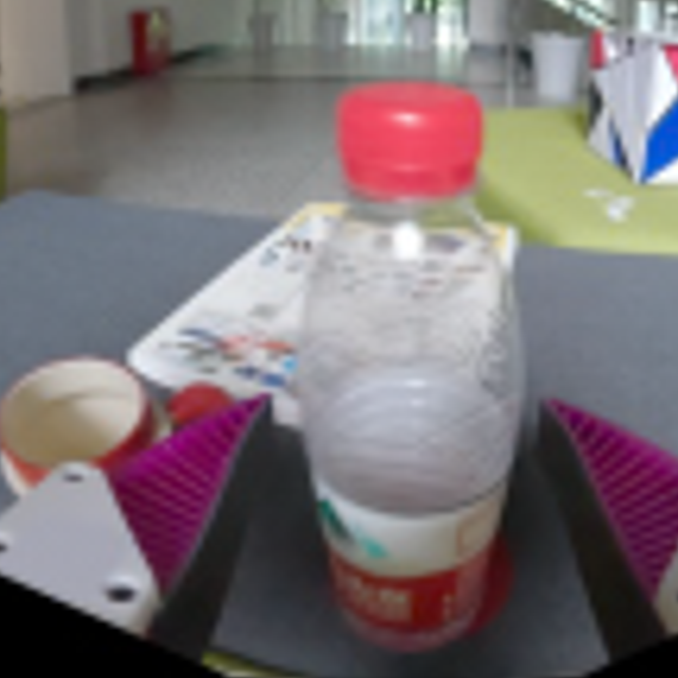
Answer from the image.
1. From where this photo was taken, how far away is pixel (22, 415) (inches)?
9.0 in
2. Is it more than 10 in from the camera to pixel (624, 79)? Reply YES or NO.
YES
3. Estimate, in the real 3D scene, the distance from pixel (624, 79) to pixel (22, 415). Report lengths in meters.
0.820 m
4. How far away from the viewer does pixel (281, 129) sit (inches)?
103.3 in
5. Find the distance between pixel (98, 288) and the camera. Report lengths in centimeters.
50.3 cm
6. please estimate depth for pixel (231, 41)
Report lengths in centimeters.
577.0 cm
